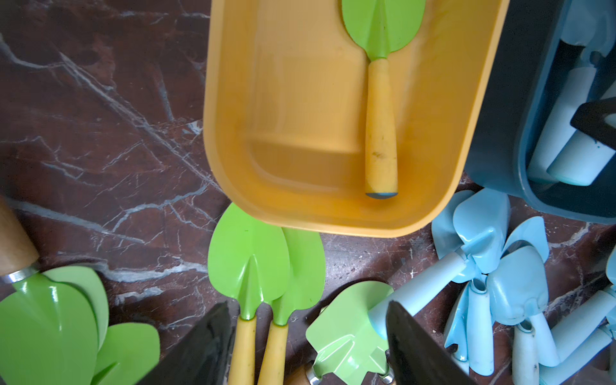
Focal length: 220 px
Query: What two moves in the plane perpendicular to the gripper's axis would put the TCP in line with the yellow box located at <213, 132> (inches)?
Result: left 1.9 / up 2.5
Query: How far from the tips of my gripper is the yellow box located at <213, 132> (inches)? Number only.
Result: 3.7
